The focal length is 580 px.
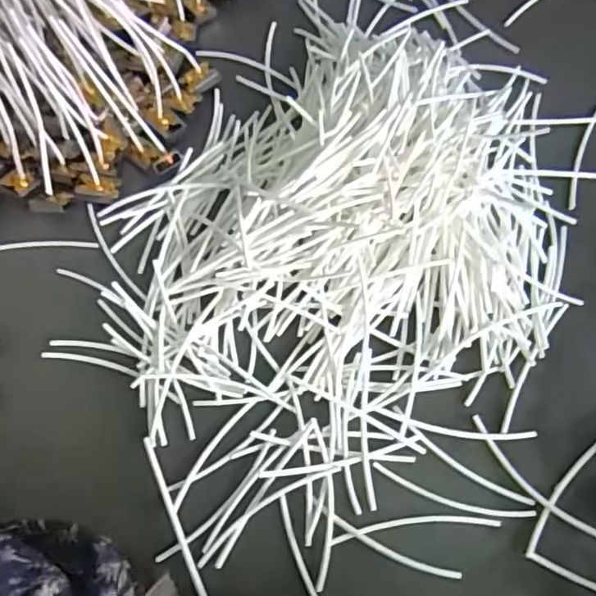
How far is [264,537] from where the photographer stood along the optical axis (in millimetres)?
429

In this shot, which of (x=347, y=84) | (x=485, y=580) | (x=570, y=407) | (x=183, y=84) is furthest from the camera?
(x=183, y=84)

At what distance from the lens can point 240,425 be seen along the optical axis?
1.534ft

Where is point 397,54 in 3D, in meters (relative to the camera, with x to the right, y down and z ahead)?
(0.093, -0.225, 0.549)

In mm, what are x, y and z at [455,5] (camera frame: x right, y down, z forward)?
(166, -306, 620)

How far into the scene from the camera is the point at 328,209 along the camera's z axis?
480mm

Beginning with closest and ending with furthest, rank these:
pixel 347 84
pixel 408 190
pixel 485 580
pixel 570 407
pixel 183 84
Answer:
pixel 485 580 < pixel 570 407 < pixel 408 190 < pixel 347 84 < pixel 183 84

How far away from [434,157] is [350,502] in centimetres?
29.5

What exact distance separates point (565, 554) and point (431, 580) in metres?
0.100

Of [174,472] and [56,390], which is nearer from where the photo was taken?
[174,472]

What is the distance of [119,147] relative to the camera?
0.568 meters

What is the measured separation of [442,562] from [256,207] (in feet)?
1.041

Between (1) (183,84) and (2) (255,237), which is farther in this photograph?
(1) (183,84)

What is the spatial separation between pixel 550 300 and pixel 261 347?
24.7 cm

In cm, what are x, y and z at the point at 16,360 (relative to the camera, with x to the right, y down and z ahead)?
(-23.5, 5.3, 50.4)

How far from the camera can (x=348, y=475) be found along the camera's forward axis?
43.3cm

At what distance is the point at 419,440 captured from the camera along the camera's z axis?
44.0 centimetres

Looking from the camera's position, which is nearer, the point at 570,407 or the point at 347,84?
the point at 570,407

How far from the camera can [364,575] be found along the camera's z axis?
41.5cm

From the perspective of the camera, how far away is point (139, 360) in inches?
18.93

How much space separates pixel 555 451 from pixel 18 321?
0.460 meters

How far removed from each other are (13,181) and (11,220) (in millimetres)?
36

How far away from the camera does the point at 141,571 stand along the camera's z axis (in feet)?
1.399
